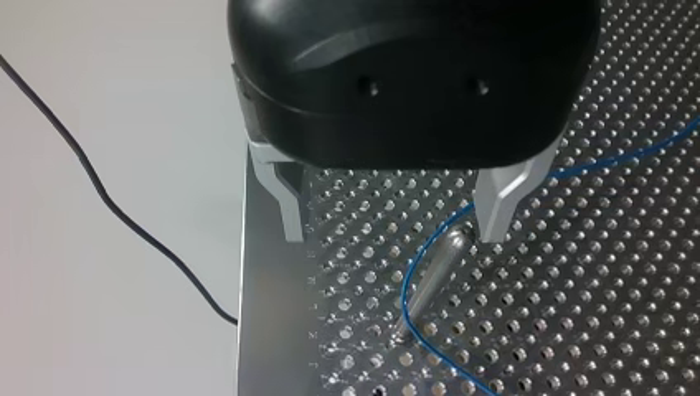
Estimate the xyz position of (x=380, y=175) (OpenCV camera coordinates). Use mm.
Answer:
(20, -31, 410)

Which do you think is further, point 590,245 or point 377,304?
point 590,245

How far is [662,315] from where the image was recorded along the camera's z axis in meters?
0.376

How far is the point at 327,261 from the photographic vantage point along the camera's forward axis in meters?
0.371

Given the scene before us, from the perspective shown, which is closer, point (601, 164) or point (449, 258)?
point (449, 258)

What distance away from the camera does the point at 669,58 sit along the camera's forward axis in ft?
1.662

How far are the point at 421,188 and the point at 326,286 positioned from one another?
114 millimetres

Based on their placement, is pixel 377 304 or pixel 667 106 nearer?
pixel 377 304

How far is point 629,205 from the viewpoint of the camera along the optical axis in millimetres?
421

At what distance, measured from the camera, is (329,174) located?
406mm

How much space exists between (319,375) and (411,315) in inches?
3.11

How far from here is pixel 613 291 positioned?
0.381 meters

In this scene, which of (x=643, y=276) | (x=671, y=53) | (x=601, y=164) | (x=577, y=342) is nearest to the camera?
(x=577, y=342)

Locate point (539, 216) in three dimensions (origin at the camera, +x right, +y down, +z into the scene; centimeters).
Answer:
(14.8, 0.3, 40.5)

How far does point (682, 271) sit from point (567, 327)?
0.111m

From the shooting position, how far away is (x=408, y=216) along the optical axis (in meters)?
0.395

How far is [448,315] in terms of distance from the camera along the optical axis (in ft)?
1.184

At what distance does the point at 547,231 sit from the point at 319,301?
18.9 centimetres

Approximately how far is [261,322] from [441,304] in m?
0.129

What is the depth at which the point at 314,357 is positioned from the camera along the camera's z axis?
338 millimetres

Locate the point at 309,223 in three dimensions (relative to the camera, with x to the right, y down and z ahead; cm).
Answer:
(-3.5, 0.8, 38.3)

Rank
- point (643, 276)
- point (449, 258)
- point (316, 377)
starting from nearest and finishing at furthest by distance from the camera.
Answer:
point (449, 258), point (316, 377), point (643, 276)

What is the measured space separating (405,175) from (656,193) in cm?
21.5
